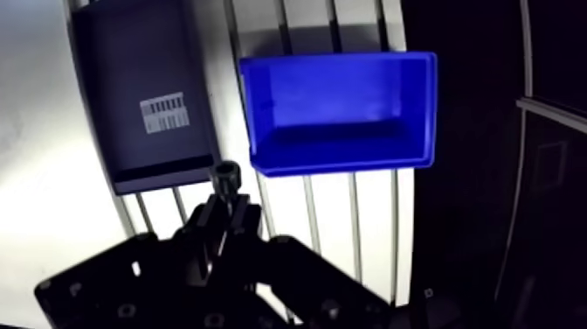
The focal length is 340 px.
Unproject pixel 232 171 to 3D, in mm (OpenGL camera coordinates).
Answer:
(-27, 1, -159)

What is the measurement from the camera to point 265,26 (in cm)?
30.9

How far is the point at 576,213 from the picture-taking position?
4.440ft

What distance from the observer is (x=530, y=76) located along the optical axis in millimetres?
1242

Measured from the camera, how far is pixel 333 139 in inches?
13.66

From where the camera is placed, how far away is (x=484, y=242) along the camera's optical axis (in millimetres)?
1581

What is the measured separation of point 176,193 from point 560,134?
186.7cm

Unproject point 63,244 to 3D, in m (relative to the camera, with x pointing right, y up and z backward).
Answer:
(-0.316, -0.099, -0.381)

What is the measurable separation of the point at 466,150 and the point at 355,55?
1349 millimetres

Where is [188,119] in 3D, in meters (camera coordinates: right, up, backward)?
(-0.105, 0.056, -0.333)

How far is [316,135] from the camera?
13.73 inches

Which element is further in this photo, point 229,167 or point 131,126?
point 131,126

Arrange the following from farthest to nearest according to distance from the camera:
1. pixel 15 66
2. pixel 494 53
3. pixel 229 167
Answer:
pixel 494 53 → pixel 15 66 → pixel 229 167

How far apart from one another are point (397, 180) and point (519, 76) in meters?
1.39

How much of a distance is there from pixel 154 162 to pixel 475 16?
141.3 centimetres

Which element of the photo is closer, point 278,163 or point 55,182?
point 278,163

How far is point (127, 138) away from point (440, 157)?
1338 mm

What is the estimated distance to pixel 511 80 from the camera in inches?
50.10

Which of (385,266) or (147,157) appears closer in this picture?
(147,157)

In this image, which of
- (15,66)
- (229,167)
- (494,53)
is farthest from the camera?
(494,53)

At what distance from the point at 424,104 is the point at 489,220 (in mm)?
1589

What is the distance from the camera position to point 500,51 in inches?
48.04

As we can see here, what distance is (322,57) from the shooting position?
258 mm
